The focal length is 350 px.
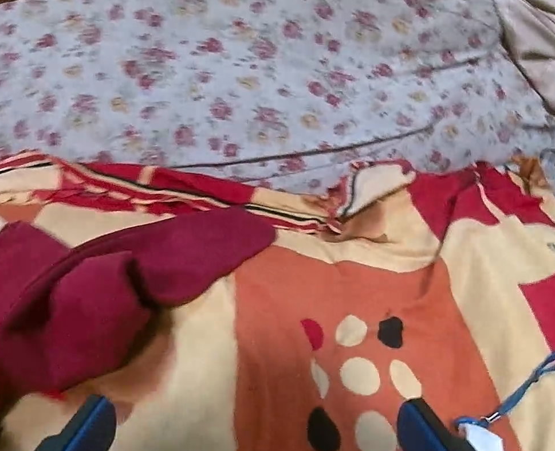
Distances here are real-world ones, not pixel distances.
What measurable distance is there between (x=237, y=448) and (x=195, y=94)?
0.421m

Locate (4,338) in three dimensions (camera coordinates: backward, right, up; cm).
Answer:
(-16.4, -17.3, -6.2)

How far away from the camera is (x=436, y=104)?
1.595 ft

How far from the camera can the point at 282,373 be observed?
0.237 m

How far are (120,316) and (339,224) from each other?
29.5 centimetres

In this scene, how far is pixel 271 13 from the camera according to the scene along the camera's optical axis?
1.457 feet

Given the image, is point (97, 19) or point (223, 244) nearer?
point (223, 244)

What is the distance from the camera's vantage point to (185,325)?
0.262m

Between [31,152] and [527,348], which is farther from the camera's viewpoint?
[31,152]

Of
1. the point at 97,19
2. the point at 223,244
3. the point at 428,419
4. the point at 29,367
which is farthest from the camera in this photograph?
the point at 97,19

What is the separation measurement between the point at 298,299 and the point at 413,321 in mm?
110

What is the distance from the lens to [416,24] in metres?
0.461

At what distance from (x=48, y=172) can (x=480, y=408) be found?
567 mm

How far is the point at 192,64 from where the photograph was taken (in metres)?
0.446

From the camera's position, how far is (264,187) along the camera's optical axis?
0.471m

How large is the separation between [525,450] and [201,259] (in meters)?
0.329

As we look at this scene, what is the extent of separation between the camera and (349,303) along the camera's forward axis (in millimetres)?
329

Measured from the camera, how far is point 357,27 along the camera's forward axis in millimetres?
464

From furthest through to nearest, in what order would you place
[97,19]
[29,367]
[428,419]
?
[97,19]
[29,367]
[428,419]

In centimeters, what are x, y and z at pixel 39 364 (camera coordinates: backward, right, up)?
(-17.9, -15.8, -8.4)

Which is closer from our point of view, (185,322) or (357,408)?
(357,408)

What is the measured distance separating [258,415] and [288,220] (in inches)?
10.77

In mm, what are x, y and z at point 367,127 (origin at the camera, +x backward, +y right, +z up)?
(-474, 126, 142)
